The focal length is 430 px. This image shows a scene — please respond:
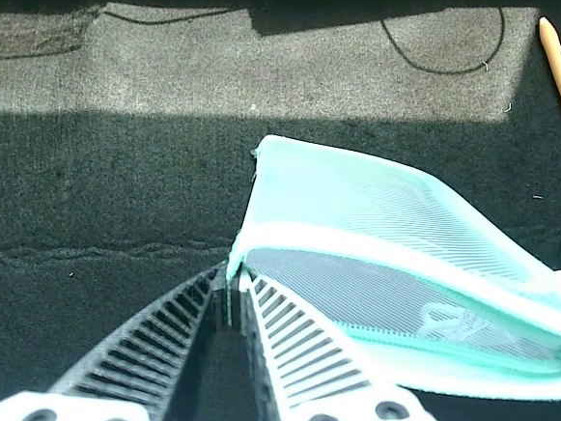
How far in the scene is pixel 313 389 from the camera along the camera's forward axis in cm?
8.5

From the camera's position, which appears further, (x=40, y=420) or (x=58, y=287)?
(x=58, y=287)

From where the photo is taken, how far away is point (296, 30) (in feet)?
1.093

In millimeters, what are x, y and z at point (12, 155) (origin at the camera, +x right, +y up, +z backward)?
(-196, 40, -317)

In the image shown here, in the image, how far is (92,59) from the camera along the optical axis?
1.091 ft

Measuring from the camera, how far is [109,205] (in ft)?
1.011

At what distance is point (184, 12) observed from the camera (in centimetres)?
33.9

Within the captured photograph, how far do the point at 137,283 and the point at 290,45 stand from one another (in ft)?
0.677

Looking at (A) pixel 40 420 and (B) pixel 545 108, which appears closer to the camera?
(A) pixel 40 420

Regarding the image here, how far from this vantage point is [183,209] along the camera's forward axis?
308 millimetres

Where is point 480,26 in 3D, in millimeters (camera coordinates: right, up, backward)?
(149, 138, -332)

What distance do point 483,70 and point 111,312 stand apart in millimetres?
315

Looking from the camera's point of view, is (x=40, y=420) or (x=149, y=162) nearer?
(x=40, y=420)

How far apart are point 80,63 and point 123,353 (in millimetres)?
304

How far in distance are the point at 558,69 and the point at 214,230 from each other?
10.67 inches

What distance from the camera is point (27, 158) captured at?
1.038ft

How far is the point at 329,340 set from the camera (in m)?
0.097

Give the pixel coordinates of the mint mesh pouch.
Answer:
[397, 272]
